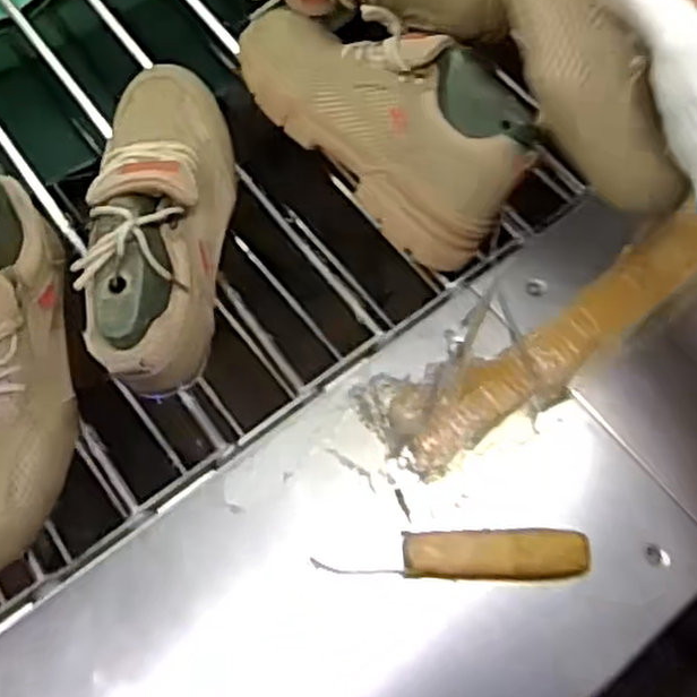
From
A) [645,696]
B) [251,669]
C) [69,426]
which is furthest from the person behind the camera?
[645,696]

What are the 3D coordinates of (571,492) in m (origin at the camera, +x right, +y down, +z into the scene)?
(0.140, 0.090, 0.562)

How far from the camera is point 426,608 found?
523mm

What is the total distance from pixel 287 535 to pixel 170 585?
3.02 inches

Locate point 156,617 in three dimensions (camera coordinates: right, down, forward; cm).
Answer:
(-11.5, 15.9, 52.4)

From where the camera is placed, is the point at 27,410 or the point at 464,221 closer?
the point at 27,410

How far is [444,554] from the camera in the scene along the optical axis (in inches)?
21.13

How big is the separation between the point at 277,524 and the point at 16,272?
0.779 ft

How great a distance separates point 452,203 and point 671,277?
0.164 meters

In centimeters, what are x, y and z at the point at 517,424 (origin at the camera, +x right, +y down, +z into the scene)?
(11.2, 5.0, 58.6)

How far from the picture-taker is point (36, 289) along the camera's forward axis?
0.569 m

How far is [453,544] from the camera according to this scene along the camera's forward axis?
539 mm

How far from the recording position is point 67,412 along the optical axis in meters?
0.571

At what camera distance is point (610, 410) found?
596 millimetres

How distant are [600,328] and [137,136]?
1.183 feet

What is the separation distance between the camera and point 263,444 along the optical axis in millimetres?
571

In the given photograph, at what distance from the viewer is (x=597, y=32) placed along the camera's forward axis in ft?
1.599

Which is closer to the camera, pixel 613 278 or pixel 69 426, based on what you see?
pixel 69 426

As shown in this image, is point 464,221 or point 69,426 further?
point 464,221

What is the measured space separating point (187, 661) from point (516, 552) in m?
0.205

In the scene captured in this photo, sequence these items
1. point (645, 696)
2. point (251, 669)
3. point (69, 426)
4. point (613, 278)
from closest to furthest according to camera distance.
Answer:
1. point (251, 669)
2. point (69, 426)
3. point (613, 278)
4. point (645, 696)

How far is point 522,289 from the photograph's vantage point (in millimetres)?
623

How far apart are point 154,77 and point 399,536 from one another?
384 mm
